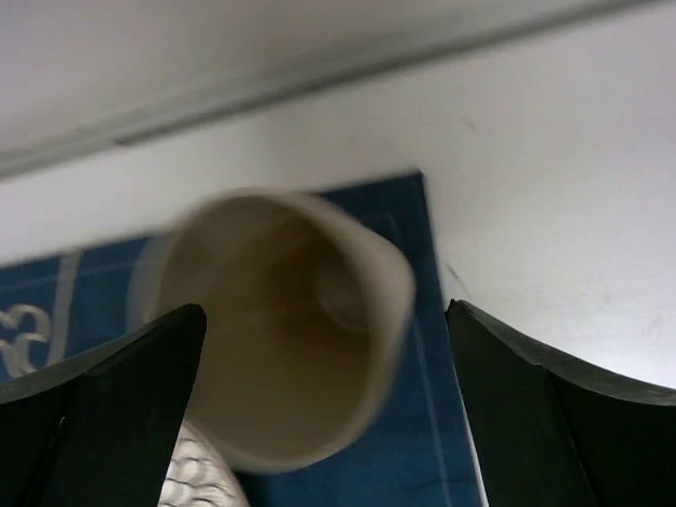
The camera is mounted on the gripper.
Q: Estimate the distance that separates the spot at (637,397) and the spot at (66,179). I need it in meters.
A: Best guess: 0.35 m.
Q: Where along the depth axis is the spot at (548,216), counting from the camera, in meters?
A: 0.22 m from the camera.
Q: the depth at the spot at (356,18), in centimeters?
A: Maybe 24 cm.
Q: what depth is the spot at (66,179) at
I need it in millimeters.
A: About 306 mm.
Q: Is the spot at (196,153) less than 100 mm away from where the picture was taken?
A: Nope.
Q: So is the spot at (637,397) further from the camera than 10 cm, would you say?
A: Nope.
